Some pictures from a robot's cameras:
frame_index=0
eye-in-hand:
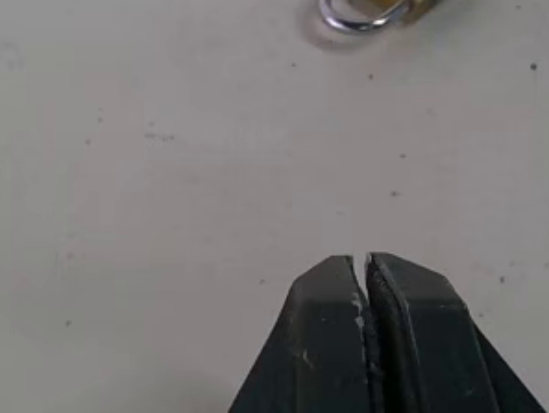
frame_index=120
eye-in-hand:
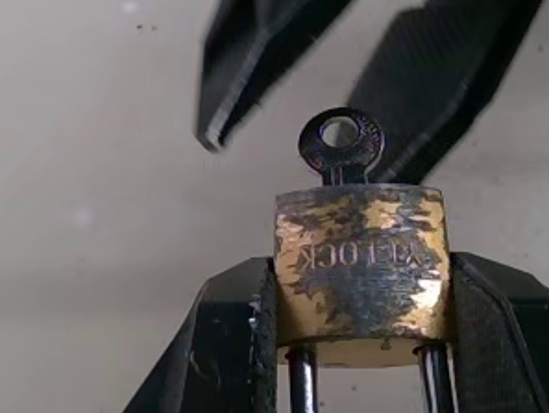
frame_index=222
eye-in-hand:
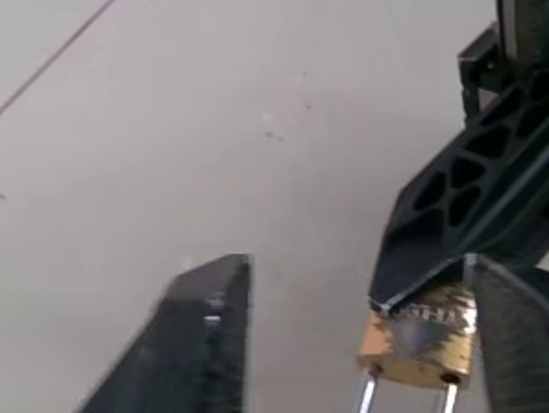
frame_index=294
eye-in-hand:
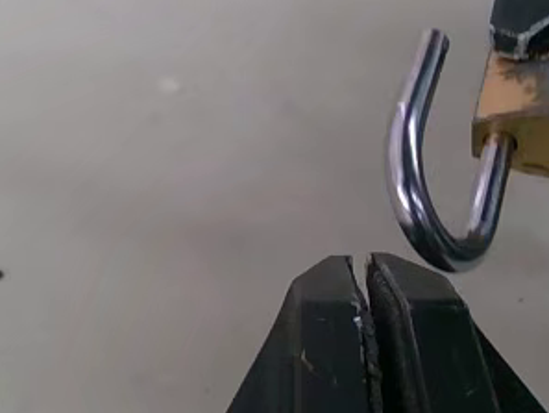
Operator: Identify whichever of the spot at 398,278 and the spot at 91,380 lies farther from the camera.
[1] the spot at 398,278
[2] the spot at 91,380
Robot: [2]
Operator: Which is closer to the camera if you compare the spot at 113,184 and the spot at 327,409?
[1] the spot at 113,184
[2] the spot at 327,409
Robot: [2]
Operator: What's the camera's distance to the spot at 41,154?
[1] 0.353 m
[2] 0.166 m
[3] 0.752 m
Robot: [2]
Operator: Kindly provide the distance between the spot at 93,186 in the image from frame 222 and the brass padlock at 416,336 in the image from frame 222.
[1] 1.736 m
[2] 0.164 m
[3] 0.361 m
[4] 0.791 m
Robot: [2]
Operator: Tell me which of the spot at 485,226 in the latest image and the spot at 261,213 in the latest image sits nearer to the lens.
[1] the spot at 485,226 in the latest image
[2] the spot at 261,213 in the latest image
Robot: [1]
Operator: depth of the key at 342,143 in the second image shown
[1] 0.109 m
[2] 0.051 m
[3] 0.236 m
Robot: [1]
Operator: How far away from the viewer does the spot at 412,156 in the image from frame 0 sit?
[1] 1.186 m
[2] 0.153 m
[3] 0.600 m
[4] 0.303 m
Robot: [2]
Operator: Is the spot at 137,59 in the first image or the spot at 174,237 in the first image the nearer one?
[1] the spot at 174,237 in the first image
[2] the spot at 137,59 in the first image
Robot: [1]
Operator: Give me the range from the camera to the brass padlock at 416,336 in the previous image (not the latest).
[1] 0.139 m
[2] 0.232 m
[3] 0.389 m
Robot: [1]
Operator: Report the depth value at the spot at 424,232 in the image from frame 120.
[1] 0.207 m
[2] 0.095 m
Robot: [2]
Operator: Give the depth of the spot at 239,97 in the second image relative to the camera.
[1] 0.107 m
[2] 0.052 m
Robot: [1]
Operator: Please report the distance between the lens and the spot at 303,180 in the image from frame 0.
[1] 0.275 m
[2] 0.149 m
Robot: [2]
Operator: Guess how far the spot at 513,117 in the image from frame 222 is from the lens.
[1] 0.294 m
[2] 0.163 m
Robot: [2]
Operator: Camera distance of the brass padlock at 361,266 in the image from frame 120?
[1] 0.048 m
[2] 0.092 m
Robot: [2]
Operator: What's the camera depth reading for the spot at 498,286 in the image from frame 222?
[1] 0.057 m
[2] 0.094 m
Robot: [2]
